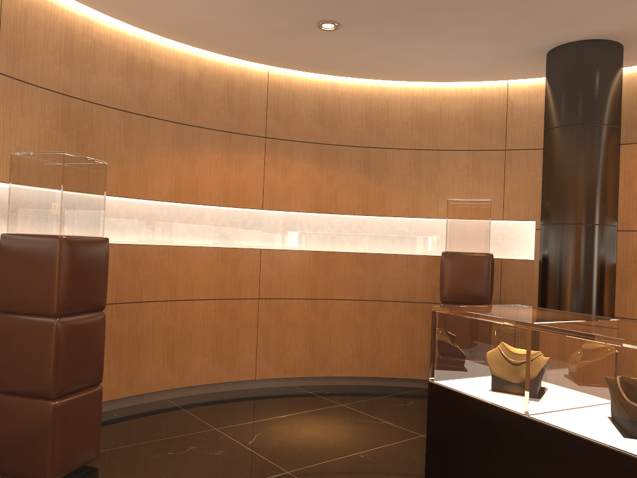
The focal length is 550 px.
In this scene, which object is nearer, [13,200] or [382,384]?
[13,200]

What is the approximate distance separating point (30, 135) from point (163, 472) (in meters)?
2.57

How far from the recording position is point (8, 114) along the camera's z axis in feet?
12.7

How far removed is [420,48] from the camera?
4966 mm

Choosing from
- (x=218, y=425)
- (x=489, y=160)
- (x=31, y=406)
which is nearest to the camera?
(x=31, y=406)

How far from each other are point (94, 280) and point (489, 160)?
164 inches

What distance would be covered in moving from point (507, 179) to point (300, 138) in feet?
7.32

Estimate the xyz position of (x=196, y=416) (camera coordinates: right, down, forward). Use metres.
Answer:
(-1.04, 1.52, 4.74)

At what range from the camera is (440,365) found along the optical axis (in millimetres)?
2678

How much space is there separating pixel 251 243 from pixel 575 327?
12.8ft

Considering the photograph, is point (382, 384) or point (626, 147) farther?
point (382, 384)

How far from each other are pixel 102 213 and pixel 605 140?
13.0 feet

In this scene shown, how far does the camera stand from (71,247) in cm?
332

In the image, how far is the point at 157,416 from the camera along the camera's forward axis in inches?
184

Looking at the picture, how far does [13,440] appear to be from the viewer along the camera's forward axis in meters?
3.29

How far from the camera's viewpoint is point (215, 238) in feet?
17.8

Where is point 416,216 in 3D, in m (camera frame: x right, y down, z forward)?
(1.07, -0.25, 6.01)

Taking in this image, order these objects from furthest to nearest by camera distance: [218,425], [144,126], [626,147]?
1. [626,147]
2. [144,126]
3. [218,425]

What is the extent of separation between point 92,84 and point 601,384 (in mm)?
4233

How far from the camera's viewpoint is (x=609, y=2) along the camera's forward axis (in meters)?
3.92

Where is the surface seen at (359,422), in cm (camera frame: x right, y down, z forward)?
(36, 158, 475)

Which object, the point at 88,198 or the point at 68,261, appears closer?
the point at 68,261

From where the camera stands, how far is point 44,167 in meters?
3.33
